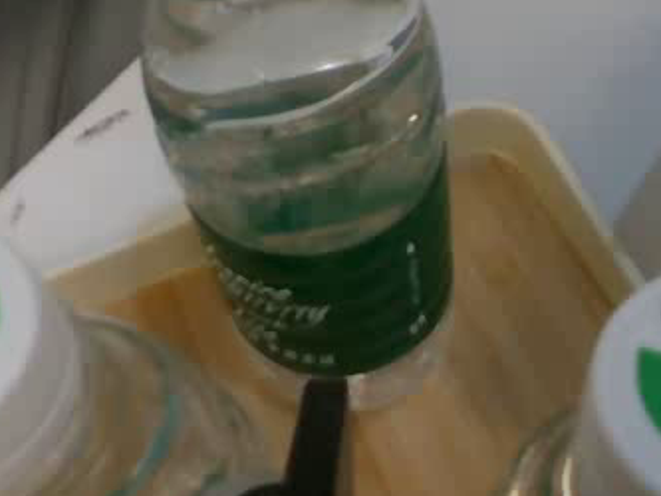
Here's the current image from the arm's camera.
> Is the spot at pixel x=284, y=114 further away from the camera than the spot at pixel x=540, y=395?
No.
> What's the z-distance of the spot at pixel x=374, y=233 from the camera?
Around 250 mm.
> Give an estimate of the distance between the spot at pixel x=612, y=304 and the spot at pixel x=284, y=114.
Around 155 mm.
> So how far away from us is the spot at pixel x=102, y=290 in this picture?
Around 359 mm.
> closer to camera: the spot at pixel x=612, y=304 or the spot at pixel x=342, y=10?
The spot at pixel x=342, y=10.
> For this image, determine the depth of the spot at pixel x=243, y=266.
Around 263 mm.
